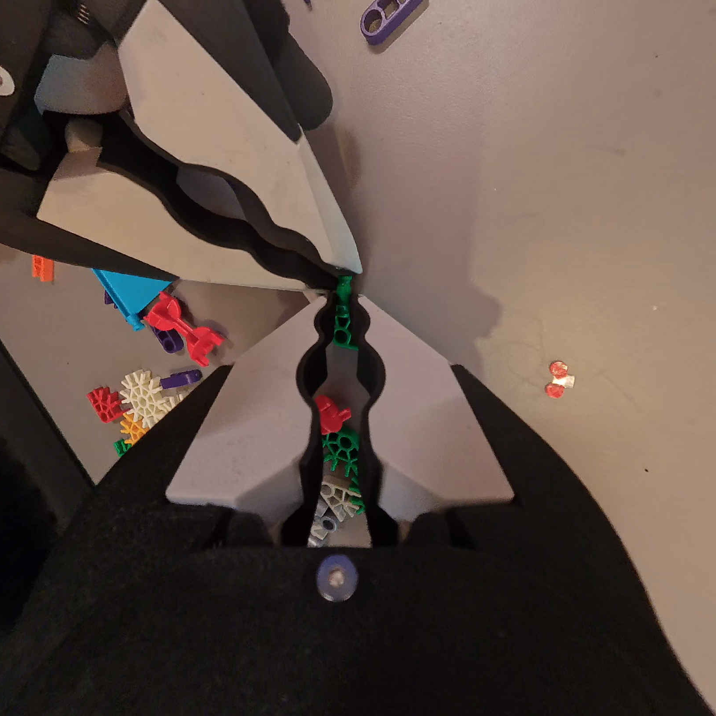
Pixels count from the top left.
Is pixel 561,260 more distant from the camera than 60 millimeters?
yep
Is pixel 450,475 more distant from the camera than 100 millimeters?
nope
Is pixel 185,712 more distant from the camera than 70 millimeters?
nope
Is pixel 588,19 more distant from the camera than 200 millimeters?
nope
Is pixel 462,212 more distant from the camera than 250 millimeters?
nope
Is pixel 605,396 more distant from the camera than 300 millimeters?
nope
